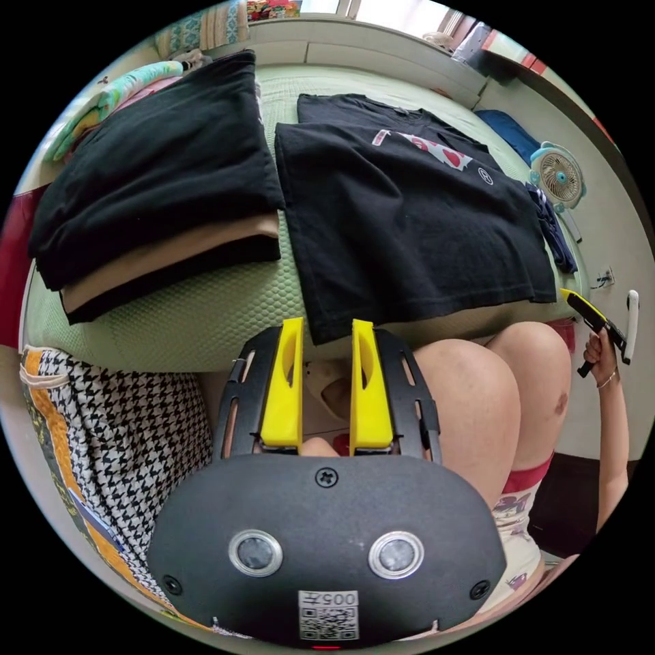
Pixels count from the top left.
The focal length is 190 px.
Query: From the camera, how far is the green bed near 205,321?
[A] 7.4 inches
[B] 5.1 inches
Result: [A]
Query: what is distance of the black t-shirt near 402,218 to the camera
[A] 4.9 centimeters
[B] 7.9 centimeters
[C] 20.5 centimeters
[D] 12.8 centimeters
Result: [C]
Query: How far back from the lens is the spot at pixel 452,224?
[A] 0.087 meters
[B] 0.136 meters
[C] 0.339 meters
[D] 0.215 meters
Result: [D]
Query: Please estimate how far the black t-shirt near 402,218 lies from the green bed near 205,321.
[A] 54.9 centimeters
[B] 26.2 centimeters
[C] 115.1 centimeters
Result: [B]
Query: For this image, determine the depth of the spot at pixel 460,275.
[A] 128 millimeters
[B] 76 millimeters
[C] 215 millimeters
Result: [C]
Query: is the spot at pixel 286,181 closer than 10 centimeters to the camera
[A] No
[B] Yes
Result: [A]
